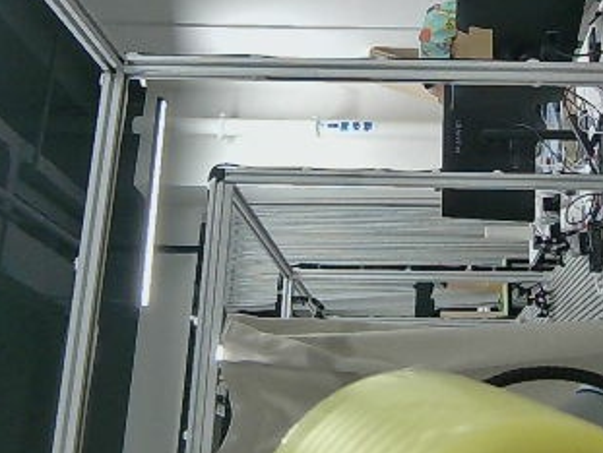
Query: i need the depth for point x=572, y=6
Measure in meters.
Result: 2.125m.
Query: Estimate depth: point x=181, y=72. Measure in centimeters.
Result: 145.2cm.
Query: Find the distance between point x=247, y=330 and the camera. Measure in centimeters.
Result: 197.0cm.
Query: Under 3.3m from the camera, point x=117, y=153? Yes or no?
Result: Yes.
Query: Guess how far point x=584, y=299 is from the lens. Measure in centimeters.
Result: 240.0cm.
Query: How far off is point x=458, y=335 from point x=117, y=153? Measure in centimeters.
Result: 81.2cm.
